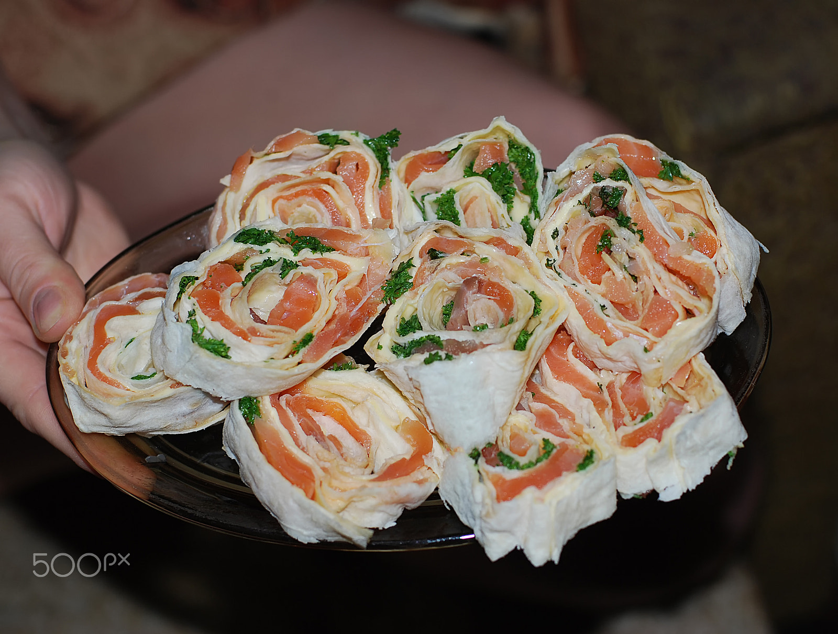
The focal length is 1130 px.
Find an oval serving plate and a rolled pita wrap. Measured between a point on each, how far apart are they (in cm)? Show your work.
Oval serving plate: at (217, 478), depth ≈ 35.9 cm
Rolled pita wrap: at (271, 306), depth ≈ 35.5 cm
Gap across the image ≈ 5.7 cm
Depth gap = 35.9 − 35.5 = 0.4 cm
Total distance = √(gap across the image² + depth gap²) = √(5.7² + 0.4²) = 5.7 cm
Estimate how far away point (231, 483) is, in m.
0.36
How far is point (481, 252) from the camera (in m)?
0.35
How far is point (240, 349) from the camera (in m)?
0.34
